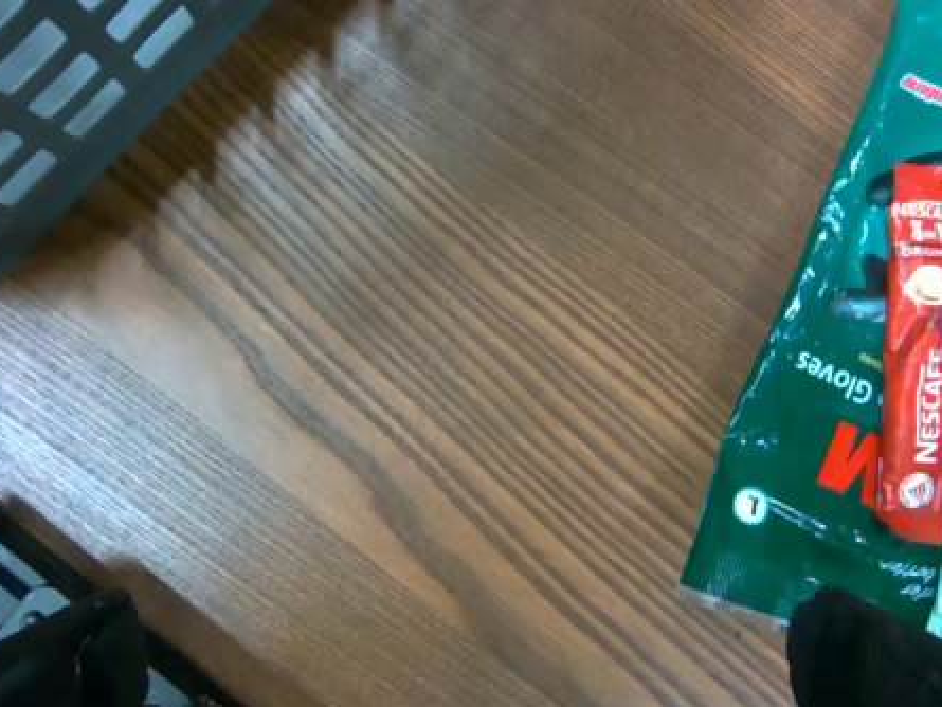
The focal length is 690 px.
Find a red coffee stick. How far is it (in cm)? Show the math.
Location: (926, 210)
Opposite edges: (911, 541), (929, 167)
Size in pixels = √((929 - 911)² + (541 - 167)²) = 374 px
True size ≈ 15.5 cm
Depth = focal length × true size / size in pixels = 690 × 15.5 / 374 = 28.6 cm
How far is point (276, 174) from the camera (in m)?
0.302
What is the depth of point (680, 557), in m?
0.297
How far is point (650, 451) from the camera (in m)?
0.299
